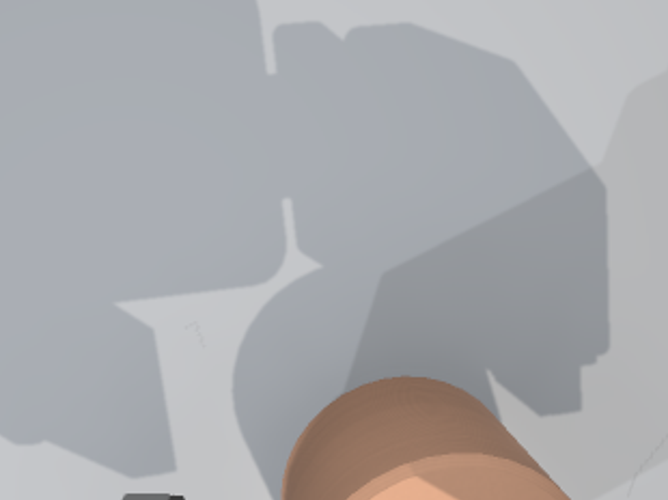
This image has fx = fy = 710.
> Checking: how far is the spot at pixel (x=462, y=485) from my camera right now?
0.092 metres
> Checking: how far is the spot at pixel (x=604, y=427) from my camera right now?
0.132 metres
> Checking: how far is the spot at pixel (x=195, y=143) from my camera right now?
0.117 metres
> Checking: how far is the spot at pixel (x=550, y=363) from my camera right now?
0.129 metres
